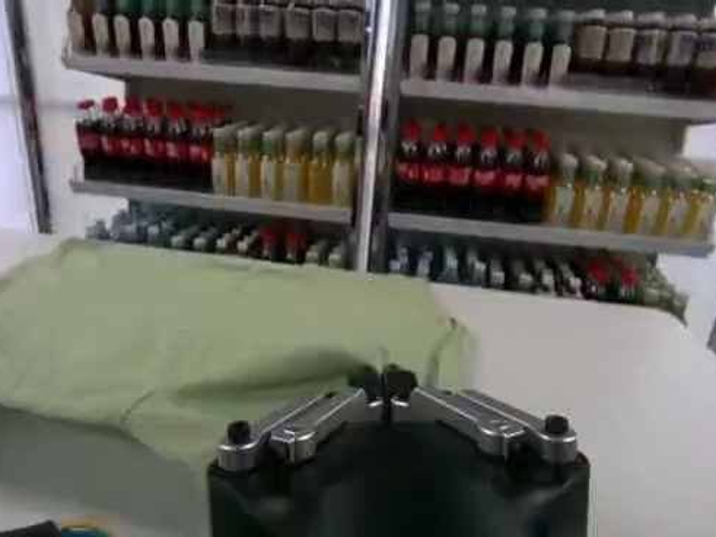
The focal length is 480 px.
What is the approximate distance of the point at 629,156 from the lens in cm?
142.0

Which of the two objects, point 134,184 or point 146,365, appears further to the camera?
point 134,184

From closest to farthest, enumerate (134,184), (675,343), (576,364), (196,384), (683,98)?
(196,384)
(576,364)
(675,343)
(683,98)
(134,184)

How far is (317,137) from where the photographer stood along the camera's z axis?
4.560 ft

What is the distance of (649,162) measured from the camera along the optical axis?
1322 millimetres

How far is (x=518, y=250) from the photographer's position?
1.582m

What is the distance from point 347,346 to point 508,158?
1.011 m

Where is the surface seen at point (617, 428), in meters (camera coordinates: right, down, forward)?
(0.217, 0.134, 0.394)

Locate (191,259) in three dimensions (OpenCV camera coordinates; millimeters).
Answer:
(-238, -13, 698)

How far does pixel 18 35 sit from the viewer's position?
2.010m

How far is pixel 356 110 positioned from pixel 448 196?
466 millimetres

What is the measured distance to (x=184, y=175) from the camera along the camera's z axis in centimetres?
147.6

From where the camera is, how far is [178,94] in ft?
5.517

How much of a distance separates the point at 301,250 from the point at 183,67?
1.990ft

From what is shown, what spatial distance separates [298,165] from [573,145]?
88.6cm

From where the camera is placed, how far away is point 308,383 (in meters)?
0.404

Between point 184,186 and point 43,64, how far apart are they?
1.160 meters

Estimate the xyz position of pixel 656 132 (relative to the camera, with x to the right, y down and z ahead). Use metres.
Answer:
(0.962, -0.438, 1.526)

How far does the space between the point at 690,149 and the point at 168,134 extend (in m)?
1.637

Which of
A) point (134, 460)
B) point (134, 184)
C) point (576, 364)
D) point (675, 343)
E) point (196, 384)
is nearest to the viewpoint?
point (134, 460)

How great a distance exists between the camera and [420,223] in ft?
4.444

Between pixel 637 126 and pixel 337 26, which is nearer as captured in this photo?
pixel 337 26

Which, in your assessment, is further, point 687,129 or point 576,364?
point 687,129
